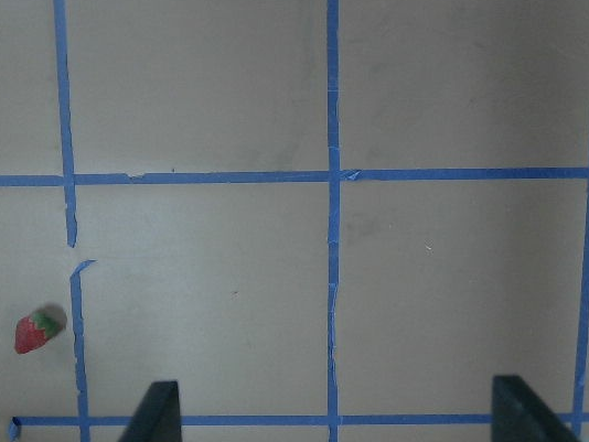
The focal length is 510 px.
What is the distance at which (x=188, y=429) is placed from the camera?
1.655 ft

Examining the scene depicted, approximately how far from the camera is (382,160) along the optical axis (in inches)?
18.27

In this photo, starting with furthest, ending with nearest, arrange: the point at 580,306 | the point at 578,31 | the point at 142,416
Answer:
the point at 580,306 → the point at 578,31 → the point at 142,416

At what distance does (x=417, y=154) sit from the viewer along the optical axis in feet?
1.519

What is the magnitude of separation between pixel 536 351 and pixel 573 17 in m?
0.306

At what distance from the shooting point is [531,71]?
450 millimetres

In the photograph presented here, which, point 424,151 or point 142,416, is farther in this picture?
point 424,151

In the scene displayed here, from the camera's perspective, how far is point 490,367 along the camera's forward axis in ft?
1.614

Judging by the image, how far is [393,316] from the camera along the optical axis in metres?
0.486

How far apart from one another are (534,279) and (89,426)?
449 mm

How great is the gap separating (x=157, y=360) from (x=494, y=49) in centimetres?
42.3

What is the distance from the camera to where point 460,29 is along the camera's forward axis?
0.446m

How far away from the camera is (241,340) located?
49.0cm

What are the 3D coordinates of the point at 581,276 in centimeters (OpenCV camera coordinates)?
(26.8, 5.1, 47.8)

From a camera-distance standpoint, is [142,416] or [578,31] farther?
[578,31]

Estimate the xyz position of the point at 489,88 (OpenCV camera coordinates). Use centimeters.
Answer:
(17.4, -11.8, 45.3)

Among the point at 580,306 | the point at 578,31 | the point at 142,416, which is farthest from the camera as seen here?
the point at 580,306

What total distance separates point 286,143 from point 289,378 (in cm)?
22.4

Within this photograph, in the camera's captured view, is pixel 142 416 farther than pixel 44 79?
No

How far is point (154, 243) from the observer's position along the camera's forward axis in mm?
477

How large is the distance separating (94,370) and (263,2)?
0.379 metres

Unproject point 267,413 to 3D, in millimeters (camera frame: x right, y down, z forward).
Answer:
(-26, 187, 501)

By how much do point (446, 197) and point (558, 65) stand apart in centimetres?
15.2
